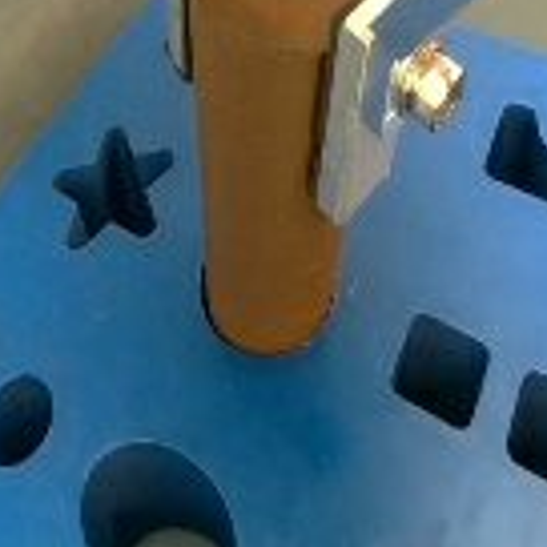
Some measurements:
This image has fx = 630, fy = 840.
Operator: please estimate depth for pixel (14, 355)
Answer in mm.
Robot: 195 mm
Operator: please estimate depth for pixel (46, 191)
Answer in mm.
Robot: 227 mm
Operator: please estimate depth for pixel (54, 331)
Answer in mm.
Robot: 198 mm
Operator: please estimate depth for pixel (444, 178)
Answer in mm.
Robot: 218 mm
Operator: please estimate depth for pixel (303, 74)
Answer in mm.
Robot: 125 mm
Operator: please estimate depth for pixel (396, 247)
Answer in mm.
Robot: 206 mm
